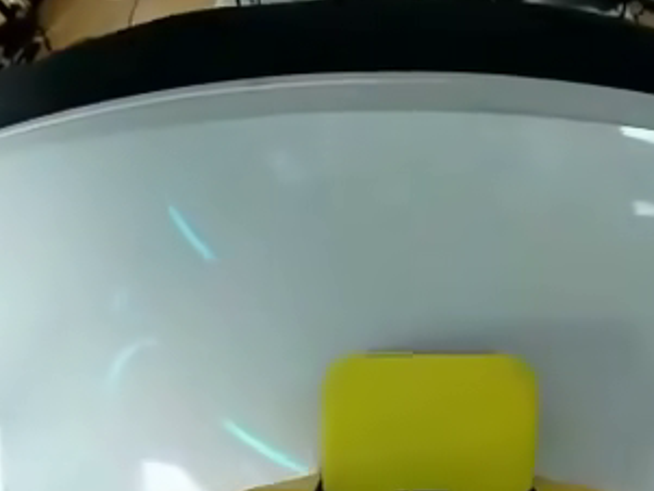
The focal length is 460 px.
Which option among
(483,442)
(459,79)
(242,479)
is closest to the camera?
(483,442)

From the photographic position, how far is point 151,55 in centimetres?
17.7

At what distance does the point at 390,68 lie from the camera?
15.1cm

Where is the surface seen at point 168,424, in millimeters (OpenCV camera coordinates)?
(-52, 54, 131)

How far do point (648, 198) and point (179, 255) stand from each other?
6.11 inches

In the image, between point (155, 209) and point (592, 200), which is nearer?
point (592, 200)

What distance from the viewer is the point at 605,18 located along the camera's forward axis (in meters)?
0.15

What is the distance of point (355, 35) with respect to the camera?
0.16 m

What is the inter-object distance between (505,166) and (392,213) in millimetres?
39

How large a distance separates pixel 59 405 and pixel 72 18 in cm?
179.3

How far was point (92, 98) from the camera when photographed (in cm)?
17.7

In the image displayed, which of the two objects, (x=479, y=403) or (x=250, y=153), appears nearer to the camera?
(x=479, y=403)

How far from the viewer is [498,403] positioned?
0.282ft

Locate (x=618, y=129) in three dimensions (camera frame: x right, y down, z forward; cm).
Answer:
(9.7, -4.3, 13.1)

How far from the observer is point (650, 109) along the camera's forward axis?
0.13 m

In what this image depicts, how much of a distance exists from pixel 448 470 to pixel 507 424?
0.62 inches

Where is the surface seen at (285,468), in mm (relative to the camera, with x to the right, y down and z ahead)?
(-14, 63, 121)

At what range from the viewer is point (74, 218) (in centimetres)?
16.0

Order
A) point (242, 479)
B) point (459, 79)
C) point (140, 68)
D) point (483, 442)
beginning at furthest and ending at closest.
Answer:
1. point (140, 68)
2. point (459, 79)
3. point (242, 479)
4. point (483, 442)

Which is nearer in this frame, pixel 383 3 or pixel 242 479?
pixel 242 479

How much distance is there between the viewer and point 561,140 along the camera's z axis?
13.3cm

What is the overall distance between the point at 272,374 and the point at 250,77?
10.4 cm

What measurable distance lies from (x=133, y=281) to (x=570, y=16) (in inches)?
7.47
